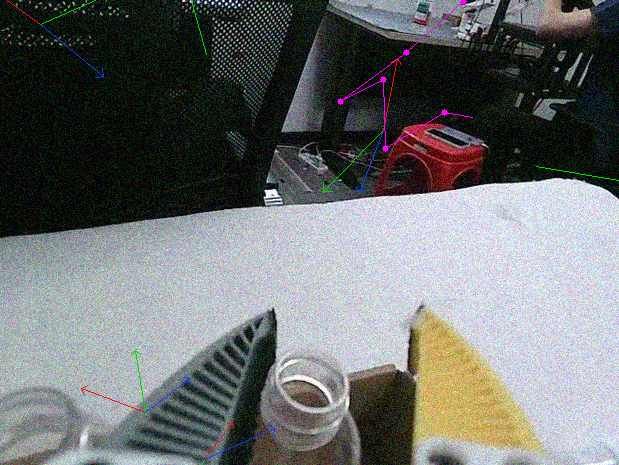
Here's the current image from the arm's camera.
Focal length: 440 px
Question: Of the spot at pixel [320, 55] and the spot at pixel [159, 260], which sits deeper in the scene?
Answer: the spot at pixel [320, 55]

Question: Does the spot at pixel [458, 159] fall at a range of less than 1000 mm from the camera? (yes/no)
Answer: no

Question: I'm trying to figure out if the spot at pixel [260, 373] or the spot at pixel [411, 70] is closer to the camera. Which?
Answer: the spot at pixel [260, 373]

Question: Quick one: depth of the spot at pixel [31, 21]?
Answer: 299 mm

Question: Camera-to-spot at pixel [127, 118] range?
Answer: 403 mm

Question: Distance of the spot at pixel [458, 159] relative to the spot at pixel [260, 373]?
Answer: 1485 mm

